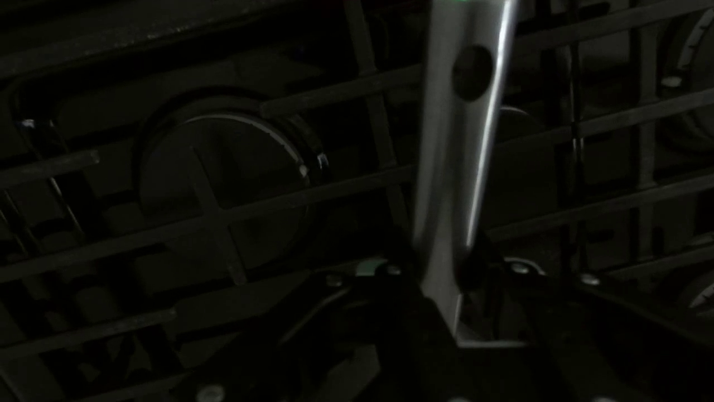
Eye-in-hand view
What's the distance between the handle at (460, 140) and the surface at (339, 317)?
A: 15.6 centimetres B: 10.2 centimetres C: 6.7 centimetres
C
Need the closer of the handle at (460, 140) and the surface at (163, 140) to the camera.
A: the handle at (460, 140) B: the surface at (163, 140)
A
The surface at (322, 197) is how far from the camera?
A: 50.8 centimetres B: 22.9 centimetres C: 34.1 centimetres D: 75.7 centimetres
B
What is the depth value of the surface at (250, 123)?
A: 25.1 centimetres B: 35.8 centimetres
A
Can you tell if the surface at (609, 87) is closer to the camera than the surface at (62, 253)?
A: Yes B: No
B
The surface at (339, 317) — depth?
A: 53.3 centimetres B: 11.7 centimetres C: 114.1 centimetres D: 24.9 centimetres
B
Using depth, how far is the surface at (163, 140) from the surface at (62, 253)?
A: 8.4 centimetres B: 14.4 centimetres
A
Estimate the camera's range to the surface at (22, 240).
A: 46.0 centimetres B: 26.5 centimetres
B
